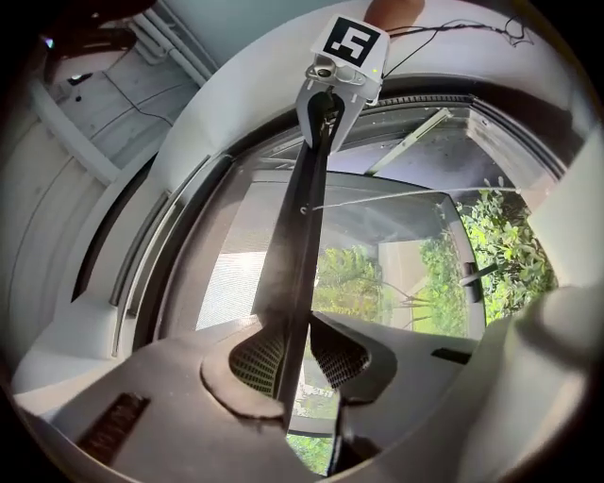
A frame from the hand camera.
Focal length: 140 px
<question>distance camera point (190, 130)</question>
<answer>Somewhere near 37.1 centimetres.</answer>
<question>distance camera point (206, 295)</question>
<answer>Somewhere near 29.1 centimetres.</answer>
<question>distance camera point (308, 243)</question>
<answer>Somewhere near 12.3 centimetres.</answer>
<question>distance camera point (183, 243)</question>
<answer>Somewhere near 28.8 centimetres.</answer>
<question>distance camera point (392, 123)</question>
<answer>Somewhere near 27.6 centimetres.</answer>
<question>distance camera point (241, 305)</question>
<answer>Somewhere near 28.7 centimetres.</answer>
